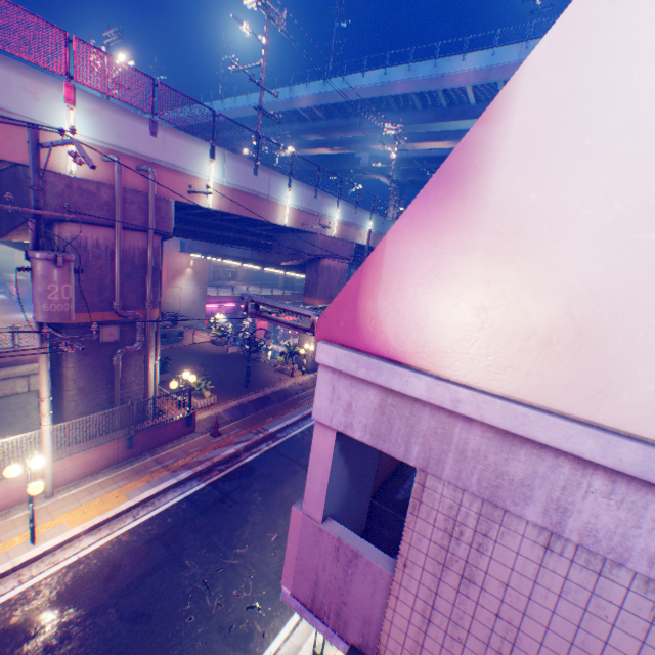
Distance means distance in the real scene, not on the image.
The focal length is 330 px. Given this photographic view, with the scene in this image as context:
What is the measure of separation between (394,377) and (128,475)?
471 inches

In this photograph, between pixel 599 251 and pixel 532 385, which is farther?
pixel 532 385

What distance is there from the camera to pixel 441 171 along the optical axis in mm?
2291

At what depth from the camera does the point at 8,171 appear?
990 centimetres

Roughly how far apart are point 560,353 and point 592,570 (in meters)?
1.37

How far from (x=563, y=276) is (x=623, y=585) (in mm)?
1880

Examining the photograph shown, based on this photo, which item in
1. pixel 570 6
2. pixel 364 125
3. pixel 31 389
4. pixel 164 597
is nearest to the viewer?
pixel 570 6

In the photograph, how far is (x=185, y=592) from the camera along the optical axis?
783cm

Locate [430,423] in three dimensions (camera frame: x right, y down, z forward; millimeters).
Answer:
(784, 729, 2496)

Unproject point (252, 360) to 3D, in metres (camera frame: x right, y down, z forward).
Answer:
(-5.28, 2.33, 22.97)

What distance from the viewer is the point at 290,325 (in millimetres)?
3547

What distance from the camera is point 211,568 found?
8477mm

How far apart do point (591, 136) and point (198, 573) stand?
10851 millimetres

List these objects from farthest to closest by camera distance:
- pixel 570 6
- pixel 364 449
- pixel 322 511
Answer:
pixel 364 449, pixel 322 511, pixel 570 6

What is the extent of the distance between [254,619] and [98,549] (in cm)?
453

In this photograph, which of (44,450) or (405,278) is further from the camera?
(44,450)

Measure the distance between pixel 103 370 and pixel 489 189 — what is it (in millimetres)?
13394

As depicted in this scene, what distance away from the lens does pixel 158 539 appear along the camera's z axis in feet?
29.7

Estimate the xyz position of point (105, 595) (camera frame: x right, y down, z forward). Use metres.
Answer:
(-5.09, 6.14, 7.52)

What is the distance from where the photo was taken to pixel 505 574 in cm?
232

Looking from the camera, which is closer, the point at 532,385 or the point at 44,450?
the point at 532,385

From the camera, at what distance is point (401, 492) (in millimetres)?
5547

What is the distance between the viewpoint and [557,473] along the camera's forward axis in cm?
207
